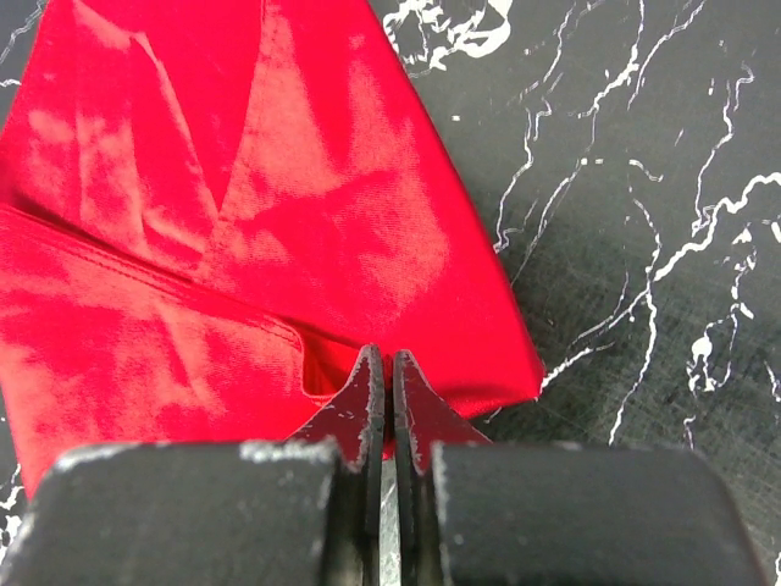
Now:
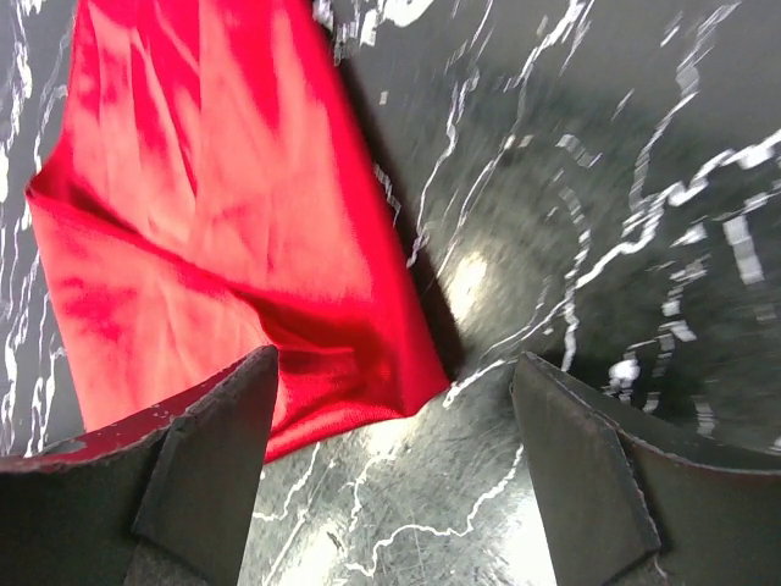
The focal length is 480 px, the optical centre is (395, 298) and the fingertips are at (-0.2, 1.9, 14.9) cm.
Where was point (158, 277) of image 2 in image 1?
[155, 297]
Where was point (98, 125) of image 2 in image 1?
[68, 124]
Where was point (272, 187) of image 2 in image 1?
[332, 190]
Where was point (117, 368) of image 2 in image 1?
[84, 405]
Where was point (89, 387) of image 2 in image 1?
[36, 431]
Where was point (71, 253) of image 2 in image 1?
[15, 266]
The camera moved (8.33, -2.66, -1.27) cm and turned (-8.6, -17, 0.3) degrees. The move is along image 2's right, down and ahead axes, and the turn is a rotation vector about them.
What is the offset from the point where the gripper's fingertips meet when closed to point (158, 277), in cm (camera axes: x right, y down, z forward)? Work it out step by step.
Match in image 1: (155, 297)
Lens distortion: small
With the camera's turn undone = (155, 297) rotated by (8.6, 17, -0.3) degrees = (313, 228)
Disparity in x = 313 - 158 = 155 px
Pixels from centre = 313 - 395 = -82 px
Depth = (focal length * move right - pixels from centre * move ahead) / disparity = (480 * 8.33 - (-82) * (-1.27)) / 155 = (3998.4 - 104.14) / 155 = 3894.26 / 155 = 25.1 cm
Right of the camera ~ -12.6 cm
Down from the camera ~ -1.1 cm
Offset = (right, down, depth) - fingertips = (-12.6, -1.1, 25.1) - (-0.2, 1.9, 14.9) = (-12.4, -3.0, 10.2) cm
Between the fingers? no
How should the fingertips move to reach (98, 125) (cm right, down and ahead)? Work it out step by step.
Match in image 1: (68, 124)
Lens distortion: small
With the camera's turn undone = (68, 124) rotated by (8.6, 17, -0.3) degrees = (232, 70)
Disparity in x = 232 - 98 = 134 px
Pixels from centre = 232 - 395 = -163 px
Depth = (focal length * move right - pixels from centre * move ahead) / disparity = (480 * 8.33 - (-163) * (-1.27)) / 134 = (3998.4 - 207.01) / 134 = 3791.39 / 134 = 28.3 cm
Right of the camera ~ -17.8 cm
Down from the camera ~ -10.4 cm
Offset = (right, down, depth) - fingertips = (-17.8, -10.4, 28.3) - (-0.2, 1.9, 14.9) = (-17.6, -12.3, 13.4) cm
Between the fingers? no
